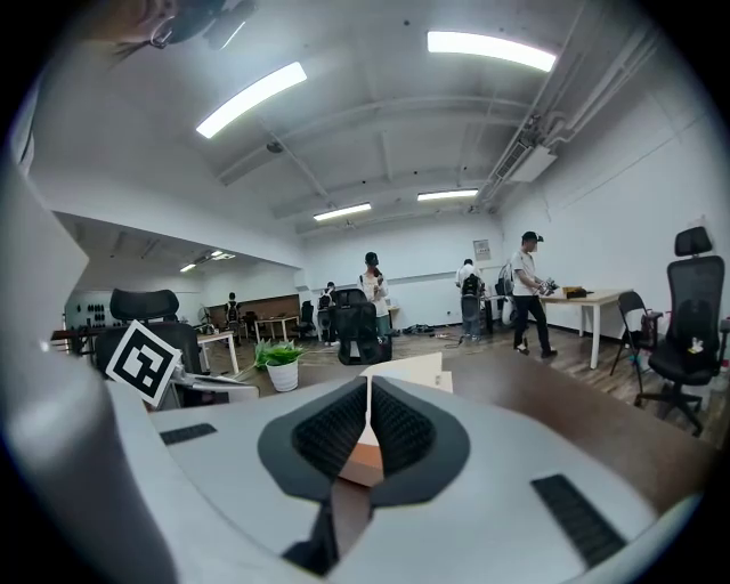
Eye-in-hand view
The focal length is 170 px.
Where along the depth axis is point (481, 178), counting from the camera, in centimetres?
Roughly 276.7 cm from the viewpoint.
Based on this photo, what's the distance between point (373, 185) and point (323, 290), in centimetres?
That's roughly 291.2 cm.
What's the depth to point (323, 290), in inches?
About 182.9 in.
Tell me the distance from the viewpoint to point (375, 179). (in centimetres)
It's about 317.2 cm away.
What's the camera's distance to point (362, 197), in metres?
Maybe 3.446 m.
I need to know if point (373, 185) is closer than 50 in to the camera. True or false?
False
